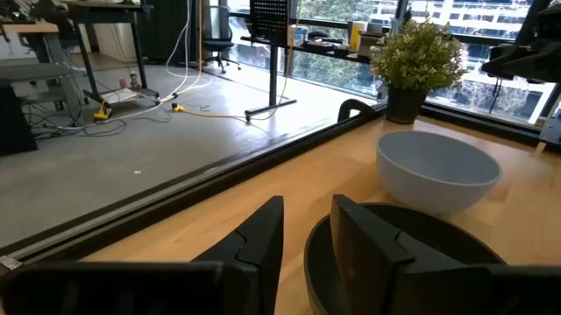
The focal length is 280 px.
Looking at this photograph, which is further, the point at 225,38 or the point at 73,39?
the point at 225,38

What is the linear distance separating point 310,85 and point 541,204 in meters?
3.538

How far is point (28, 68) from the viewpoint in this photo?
2089mm

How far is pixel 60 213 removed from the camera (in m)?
1.547

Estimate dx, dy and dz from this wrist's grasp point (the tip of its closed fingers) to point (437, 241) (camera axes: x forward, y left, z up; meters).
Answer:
(0.147, -0.131, -0.056)

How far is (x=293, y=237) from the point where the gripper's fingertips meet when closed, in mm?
233

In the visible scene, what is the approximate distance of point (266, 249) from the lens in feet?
0.211

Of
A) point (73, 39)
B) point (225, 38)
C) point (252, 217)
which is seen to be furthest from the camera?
point (225, 38)

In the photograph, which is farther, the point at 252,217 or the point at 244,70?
the point at 244,70

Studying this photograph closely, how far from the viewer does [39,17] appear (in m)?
2.287

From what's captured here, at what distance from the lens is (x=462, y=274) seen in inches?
1.58

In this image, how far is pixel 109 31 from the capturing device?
4.265m

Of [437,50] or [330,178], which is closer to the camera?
[330,178]

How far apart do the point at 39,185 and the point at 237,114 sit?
5.672 feet

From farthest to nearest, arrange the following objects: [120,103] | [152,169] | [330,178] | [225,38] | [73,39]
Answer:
[225,38], [120,103], [73,39], [152,169], [330,178]

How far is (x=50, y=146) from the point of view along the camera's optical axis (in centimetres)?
217.4

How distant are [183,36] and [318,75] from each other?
2009 millimetres

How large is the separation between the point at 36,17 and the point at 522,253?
10.690ft

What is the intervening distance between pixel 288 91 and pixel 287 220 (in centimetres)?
345.6

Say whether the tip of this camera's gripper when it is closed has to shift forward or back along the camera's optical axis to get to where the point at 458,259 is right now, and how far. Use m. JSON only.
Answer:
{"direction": "forward", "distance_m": 0.134}

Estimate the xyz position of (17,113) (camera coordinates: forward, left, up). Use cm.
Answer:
(195.1, 184.9, 32.8)

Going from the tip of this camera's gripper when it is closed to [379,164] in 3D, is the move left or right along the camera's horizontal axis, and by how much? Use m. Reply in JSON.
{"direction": "right", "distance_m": 0.118}

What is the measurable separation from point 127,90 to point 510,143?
3.312 meters

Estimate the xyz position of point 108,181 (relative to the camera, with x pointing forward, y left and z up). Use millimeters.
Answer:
(1823, 1133, -138)

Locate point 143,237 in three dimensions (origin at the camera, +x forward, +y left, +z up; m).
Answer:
(0.315, 0.156, -0.087)

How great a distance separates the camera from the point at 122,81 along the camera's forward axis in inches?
127.66

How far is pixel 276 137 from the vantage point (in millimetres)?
2569
